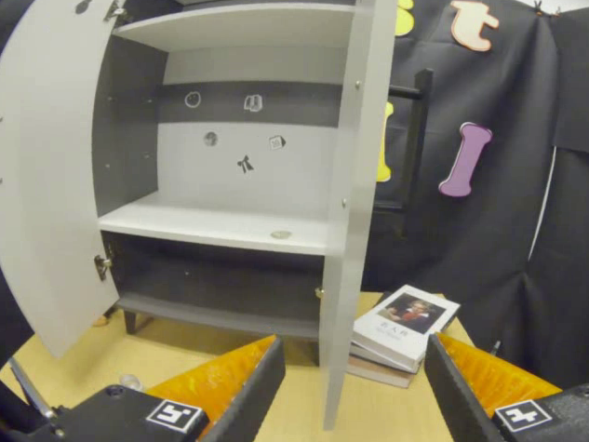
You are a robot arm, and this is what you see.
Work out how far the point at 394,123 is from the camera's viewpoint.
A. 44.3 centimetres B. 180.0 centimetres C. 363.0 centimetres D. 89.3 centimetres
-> D
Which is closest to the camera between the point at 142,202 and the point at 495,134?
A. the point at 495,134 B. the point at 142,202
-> B
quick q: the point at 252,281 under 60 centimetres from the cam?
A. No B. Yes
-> A
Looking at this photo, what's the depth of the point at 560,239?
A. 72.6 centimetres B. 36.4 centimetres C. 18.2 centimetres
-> A
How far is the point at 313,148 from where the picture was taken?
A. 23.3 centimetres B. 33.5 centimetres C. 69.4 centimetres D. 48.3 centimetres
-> C
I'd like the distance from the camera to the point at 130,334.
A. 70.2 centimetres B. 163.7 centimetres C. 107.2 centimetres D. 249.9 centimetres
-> A
